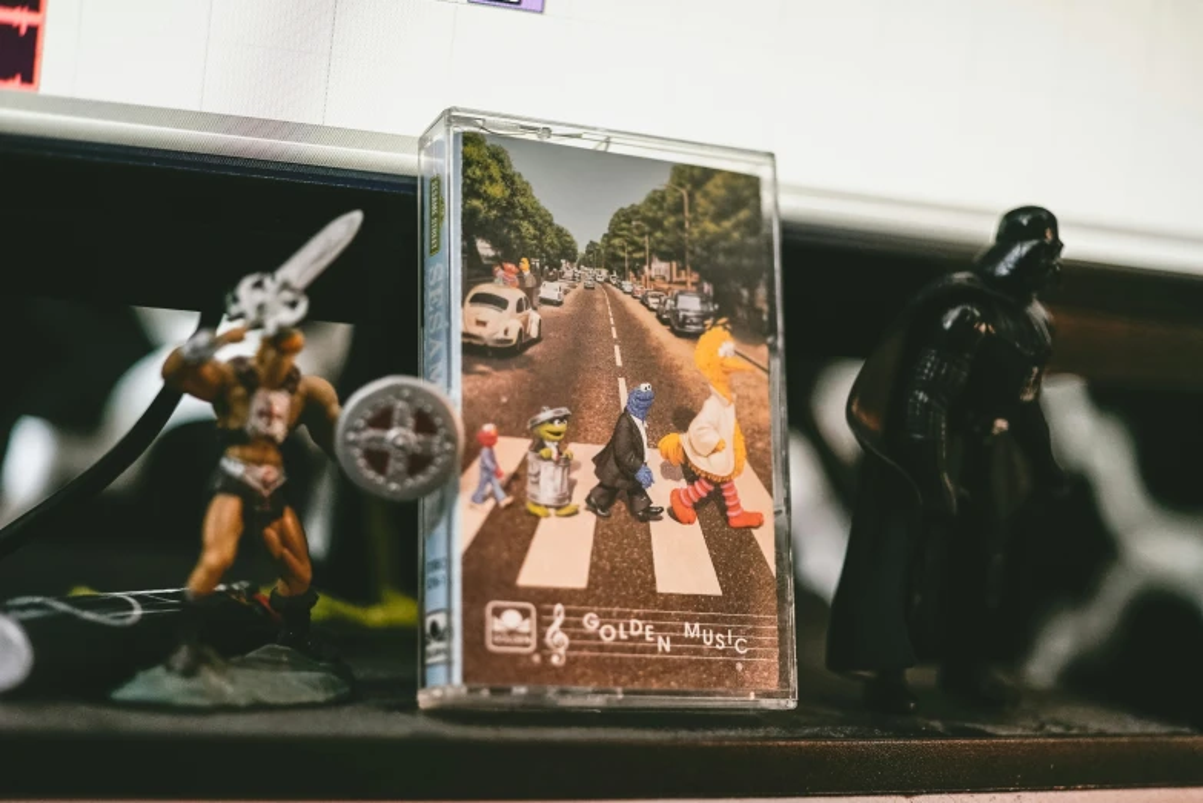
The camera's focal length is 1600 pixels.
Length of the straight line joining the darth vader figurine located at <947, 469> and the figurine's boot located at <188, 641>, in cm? around 15 centimeters
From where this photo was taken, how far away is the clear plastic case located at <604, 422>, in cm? around 30 centimeters
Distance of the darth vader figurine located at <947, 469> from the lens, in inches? around 13 inches
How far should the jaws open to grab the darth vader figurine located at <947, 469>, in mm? around 41 millimeters
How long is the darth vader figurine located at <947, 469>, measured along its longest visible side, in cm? around 10 centimeters
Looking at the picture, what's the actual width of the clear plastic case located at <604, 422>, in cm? around 6 centimeters
